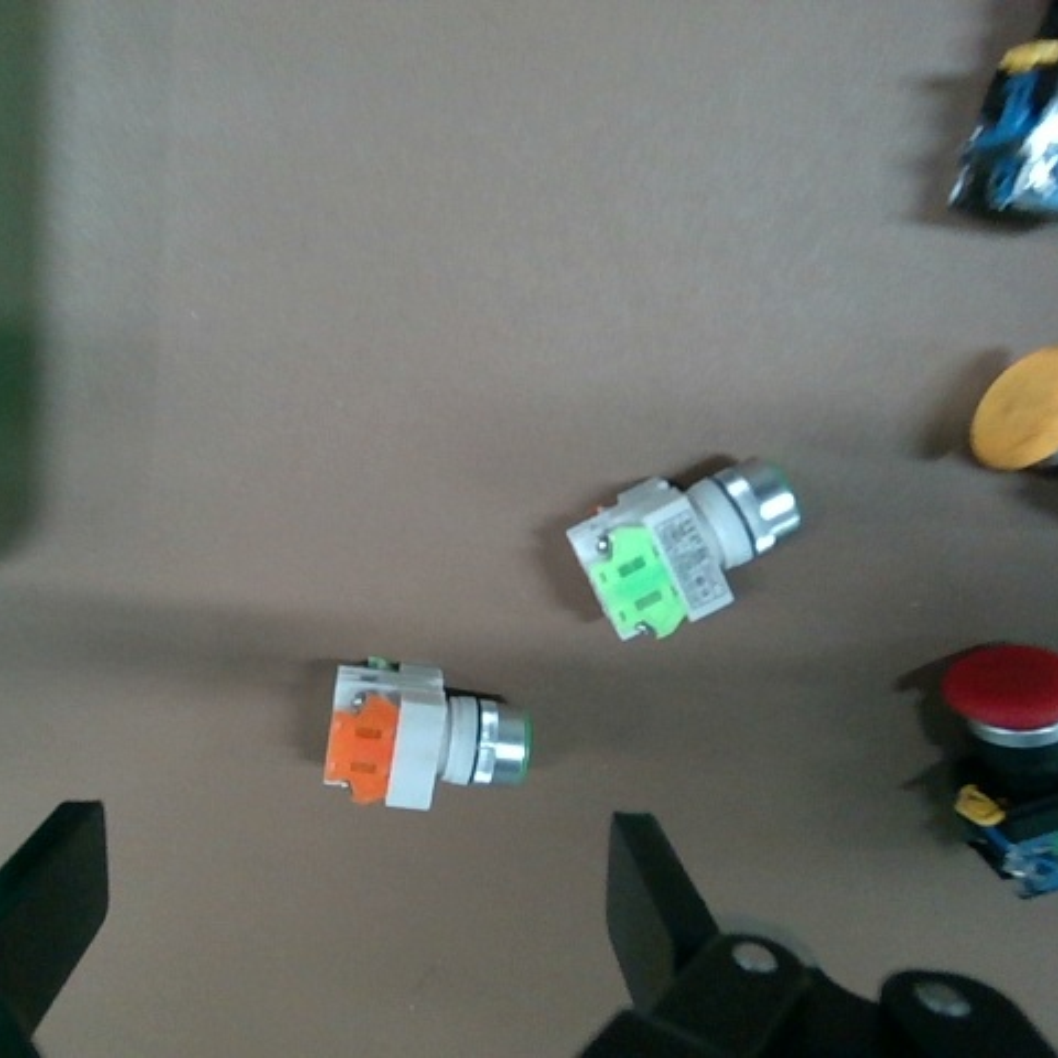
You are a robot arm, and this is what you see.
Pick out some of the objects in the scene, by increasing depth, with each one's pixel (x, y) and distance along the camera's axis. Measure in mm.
green and white switch: [657, 558]; 245 mm
orange and white switch: [397, 730]; 258 mm

